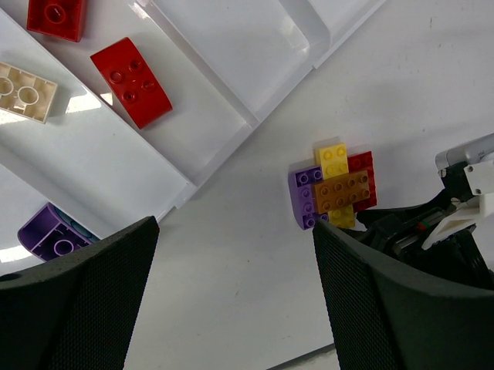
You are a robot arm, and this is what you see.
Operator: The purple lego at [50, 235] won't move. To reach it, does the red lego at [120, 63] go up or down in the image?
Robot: down
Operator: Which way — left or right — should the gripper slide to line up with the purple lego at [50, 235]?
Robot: left
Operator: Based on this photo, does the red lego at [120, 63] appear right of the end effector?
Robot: no
